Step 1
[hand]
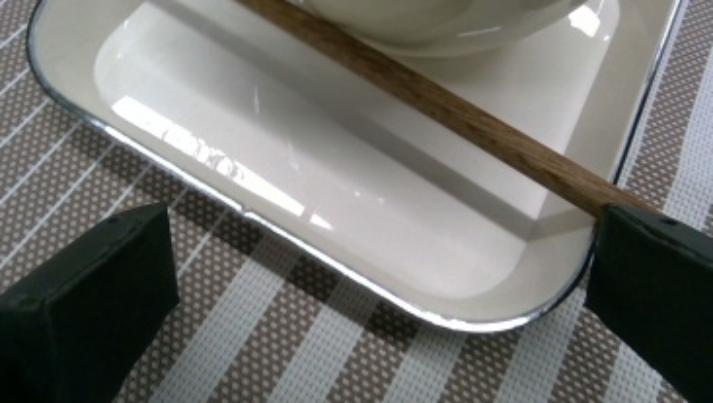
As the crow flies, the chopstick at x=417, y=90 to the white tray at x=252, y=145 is 1.9 inches.
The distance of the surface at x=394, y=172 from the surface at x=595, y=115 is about 2.4 inches.
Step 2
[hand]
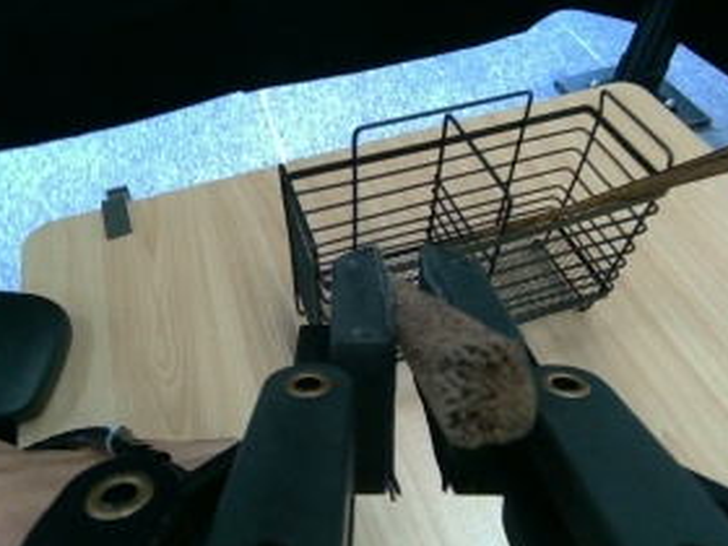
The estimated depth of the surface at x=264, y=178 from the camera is 19.6 inches.
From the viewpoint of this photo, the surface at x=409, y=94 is 62.7 inches away.
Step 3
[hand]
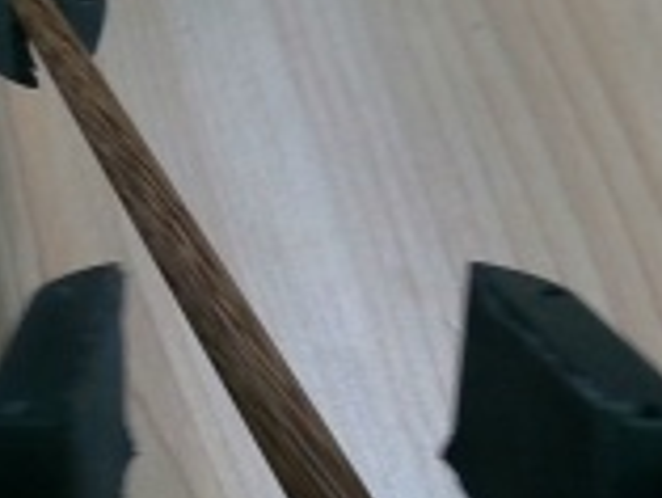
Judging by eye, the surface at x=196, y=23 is 8.5 inches from the camera.
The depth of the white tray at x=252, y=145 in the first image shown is 4.6 inches.
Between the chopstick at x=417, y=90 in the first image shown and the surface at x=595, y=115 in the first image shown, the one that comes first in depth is the chopstick at x=417, y=90 in the first image shown.
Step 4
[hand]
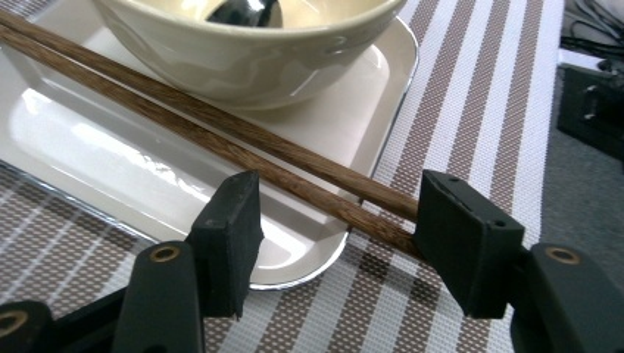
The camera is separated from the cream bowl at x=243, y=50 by 3.3 inches.
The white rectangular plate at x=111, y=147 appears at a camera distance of 5.1 inches.
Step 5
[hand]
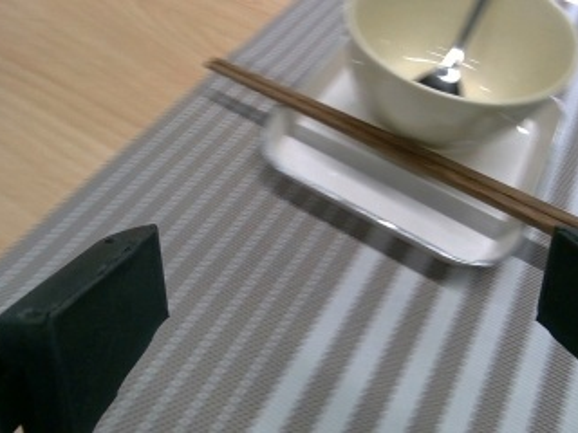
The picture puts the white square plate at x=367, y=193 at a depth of 8.7 inches.
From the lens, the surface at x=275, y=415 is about 6.6 inches away.
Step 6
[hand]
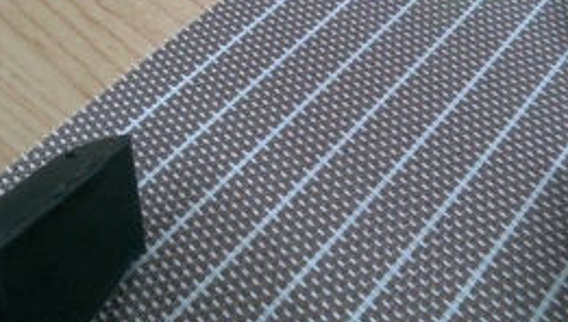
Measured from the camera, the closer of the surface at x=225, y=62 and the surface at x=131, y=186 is the surface at x=131, y=186.
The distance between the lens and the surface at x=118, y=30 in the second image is 42.4 inches.
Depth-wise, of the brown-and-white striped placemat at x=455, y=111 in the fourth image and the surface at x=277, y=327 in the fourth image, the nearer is the surface at x=277, y=327 in the fourth image.
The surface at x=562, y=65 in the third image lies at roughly 9.2 inches from the camera.
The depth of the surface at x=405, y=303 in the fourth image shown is 4.8 inches.
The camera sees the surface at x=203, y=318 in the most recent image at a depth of 3.7 inches.
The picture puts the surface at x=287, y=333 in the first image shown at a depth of 4.0 inches.
